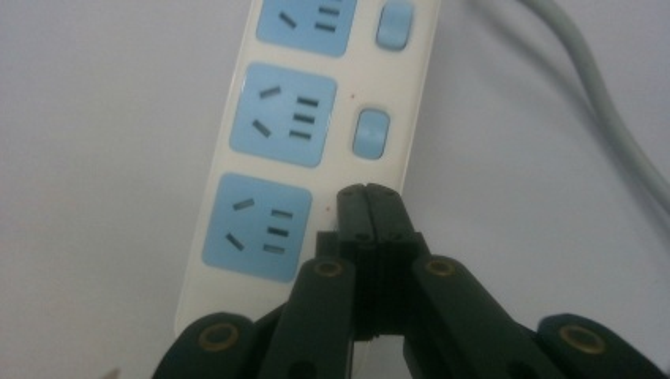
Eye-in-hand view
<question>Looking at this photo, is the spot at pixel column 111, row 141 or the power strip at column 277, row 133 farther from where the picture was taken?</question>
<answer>the spot at pixel column 111, row 141</answer>
